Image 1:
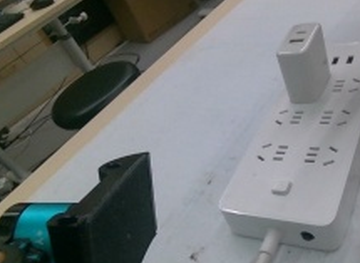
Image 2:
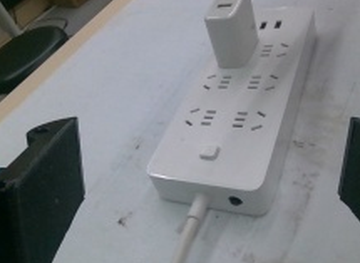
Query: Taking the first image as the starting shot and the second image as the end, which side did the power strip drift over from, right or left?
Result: right
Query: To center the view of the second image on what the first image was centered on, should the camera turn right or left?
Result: left
